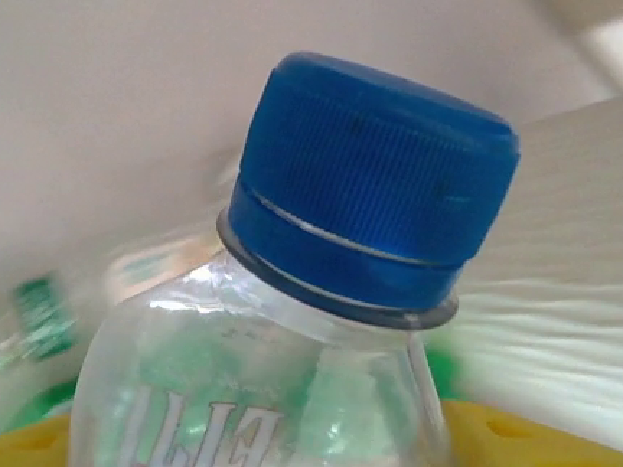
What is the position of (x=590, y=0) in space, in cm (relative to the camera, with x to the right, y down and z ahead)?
(26.8, -22.5, 56.9)

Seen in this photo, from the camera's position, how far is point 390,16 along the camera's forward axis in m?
0.448

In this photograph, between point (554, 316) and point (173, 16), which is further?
point (173, 16)

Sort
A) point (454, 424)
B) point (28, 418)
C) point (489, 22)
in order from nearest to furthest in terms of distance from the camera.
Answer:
1. point (454, 424)
2. point (28, 418)
3. point (489, 22)

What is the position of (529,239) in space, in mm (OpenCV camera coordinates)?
(125, 4, 339)

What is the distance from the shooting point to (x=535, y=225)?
0.339 metres

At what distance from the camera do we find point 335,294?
0.275 ft

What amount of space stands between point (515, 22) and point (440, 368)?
0.332 m

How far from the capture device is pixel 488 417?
0.088m

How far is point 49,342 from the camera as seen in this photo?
10.27 inches

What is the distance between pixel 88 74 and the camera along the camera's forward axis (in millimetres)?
315

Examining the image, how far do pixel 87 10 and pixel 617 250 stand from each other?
1.025ft

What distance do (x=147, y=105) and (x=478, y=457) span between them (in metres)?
0.304

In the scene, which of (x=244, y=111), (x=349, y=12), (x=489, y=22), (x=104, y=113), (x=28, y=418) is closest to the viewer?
(x=28, y=418)

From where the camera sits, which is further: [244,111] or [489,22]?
[489,22]

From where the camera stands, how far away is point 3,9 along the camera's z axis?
0.290 meters

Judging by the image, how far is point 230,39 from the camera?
368mm

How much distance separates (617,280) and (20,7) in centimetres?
34.2

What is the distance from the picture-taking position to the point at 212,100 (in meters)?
0.359

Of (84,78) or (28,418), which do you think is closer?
(28,418)

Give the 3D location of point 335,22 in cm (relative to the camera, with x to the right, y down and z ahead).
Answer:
(1.7, -15.5, 41.7)

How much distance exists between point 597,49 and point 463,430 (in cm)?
63.1

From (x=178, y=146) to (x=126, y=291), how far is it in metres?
0.114
